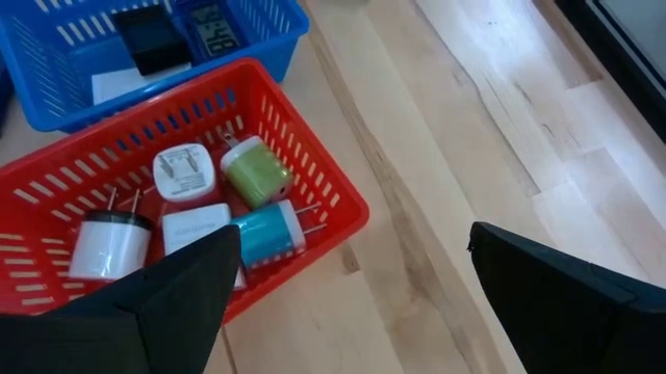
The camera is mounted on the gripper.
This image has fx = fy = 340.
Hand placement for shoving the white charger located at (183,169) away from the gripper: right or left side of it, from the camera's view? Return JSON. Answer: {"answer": "right"}
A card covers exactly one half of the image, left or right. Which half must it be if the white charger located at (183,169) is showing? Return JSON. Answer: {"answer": "right"}
